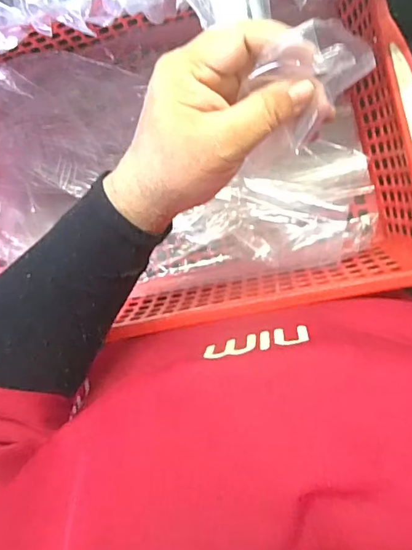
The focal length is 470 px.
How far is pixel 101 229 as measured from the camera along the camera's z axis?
26.4cm

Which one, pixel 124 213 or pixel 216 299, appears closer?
pixel 124 213

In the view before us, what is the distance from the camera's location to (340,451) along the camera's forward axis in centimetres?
22.8

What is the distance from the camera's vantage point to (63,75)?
0.406 m

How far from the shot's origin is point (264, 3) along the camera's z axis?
236mm

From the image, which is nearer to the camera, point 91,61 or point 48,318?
point 48,318

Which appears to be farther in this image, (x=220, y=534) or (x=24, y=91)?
(x=24, y=91)

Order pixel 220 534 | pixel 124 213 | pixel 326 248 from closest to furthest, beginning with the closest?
pixel 220 534
pixel 124 213
pixel 326 248

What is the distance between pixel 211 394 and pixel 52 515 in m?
0.087

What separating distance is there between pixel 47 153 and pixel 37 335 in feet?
0.645

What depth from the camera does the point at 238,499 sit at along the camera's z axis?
22.5 centimetres

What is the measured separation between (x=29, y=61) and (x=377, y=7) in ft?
0.980

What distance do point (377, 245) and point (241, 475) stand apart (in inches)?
9.80

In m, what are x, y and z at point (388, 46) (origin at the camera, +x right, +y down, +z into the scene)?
(0.127, -0.159, 0.305)

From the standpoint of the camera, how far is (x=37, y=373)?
28.6cm

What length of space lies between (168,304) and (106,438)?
15.4 centimetres

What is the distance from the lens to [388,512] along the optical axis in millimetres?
207

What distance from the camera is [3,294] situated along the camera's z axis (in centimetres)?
28.3

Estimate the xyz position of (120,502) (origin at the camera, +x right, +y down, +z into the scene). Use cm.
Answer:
(-3.8, 9.4, 23.3)

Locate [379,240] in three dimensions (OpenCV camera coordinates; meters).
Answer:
(0.148, -0.034, 0.411)

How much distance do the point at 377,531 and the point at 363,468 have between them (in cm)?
2.3

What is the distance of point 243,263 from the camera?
0.432 m

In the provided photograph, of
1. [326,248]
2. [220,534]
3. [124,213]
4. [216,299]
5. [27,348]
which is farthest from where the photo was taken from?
[326,248]
